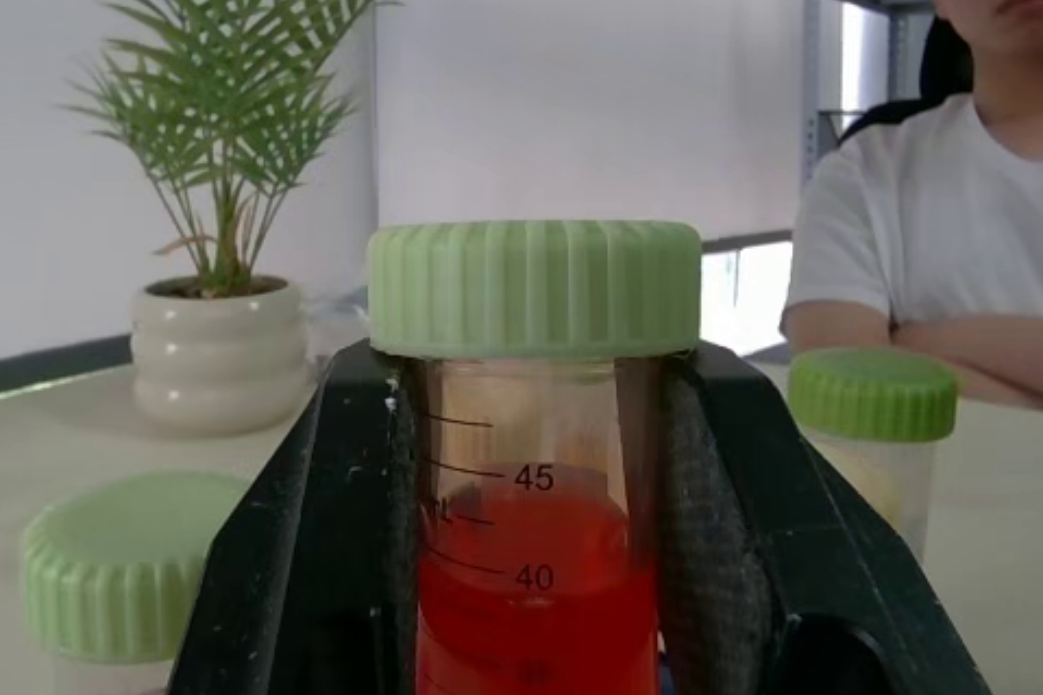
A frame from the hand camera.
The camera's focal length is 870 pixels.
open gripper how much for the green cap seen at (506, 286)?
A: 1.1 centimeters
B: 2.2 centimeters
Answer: A
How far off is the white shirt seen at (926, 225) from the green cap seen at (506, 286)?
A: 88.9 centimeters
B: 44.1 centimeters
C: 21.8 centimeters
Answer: A
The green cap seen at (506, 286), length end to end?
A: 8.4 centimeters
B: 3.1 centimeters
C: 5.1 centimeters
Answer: B
